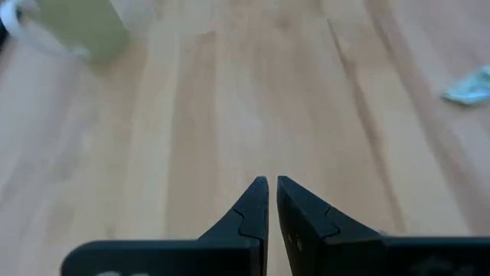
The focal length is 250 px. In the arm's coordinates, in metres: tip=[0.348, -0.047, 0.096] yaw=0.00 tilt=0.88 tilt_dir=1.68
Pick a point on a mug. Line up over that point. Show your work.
Mug: at (82, 21)
Going straight down, the gripper lands at: (277, 228)
Offset right in the image ≈ -0.209 m
Offset up in the image ≈ 0.221 m
Image right, in the arm's axes = (cos(yaw), sin(yaw)) = (cos(0.00), sin(0.00)) = (1.000, 0.000)
Image up, in the arm's axes = (-sin(yaw), cos(yaw)) = (0.000, 1.000)
Move = offset right × image right + offset up × image up = -0.209 × (1.000, 0.000) + 0.221 × (0.000, 1.000) = (-0.209, 0.221) m
New position = tip + move = (0.348, -0.047) + (-0.209, 0.221) = (0.139, 0.174) m
Distance to move = √((-0.209)² + 0.221²) = 0.304 m
Lined up before moving (within 0.02 m)? 0.304 ≥ 0.02, so no
